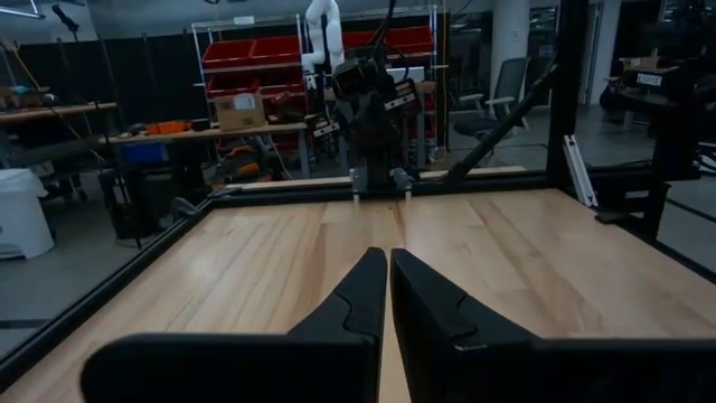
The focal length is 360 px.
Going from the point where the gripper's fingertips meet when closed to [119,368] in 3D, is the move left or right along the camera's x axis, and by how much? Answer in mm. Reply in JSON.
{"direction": "left", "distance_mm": 33}

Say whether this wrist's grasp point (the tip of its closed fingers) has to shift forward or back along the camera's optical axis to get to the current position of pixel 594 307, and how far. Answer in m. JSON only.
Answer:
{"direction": "forward", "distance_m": 0.271}

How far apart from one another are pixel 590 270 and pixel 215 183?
9.248ft

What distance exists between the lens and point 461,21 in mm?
4508

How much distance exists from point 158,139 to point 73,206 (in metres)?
1.938

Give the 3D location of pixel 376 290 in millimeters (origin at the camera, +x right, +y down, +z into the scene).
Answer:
(3, 18, 76)

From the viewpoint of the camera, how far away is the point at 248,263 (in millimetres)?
529

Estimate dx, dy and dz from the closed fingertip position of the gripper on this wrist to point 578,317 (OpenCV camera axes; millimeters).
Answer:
(214, 96, 259)

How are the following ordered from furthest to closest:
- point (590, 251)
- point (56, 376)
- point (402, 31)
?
point (402, 31) > point (590, 251) > point (56, 376)

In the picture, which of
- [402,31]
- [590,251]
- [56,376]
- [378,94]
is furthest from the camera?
[402,31]

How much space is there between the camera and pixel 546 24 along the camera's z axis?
14.715ft

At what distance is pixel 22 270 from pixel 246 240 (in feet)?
9.735

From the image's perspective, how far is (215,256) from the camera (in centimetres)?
55.8

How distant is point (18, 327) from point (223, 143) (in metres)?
1.795

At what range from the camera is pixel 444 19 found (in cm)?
447.0

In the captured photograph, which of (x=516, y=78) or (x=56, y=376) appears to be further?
(x=516, y=78)

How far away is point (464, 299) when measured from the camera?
72 millimetres

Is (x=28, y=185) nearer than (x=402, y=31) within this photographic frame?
Yes

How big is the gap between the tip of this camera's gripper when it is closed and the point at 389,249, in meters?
0.435

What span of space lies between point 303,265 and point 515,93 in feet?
11.631

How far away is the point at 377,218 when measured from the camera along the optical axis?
2.157ft

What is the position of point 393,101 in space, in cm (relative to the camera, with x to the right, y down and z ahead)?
(5.2, -16.5, 57.7)

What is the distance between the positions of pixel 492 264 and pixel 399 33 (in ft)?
15.069

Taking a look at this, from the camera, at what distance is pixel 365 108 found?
0.553 metres

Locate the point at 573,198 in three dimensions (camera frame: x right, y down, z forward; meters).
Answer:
(0.406, -0.013, 0.687)

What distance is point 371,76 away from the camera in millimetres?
584

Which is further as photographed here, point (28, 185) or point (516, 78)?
point (516, 78)
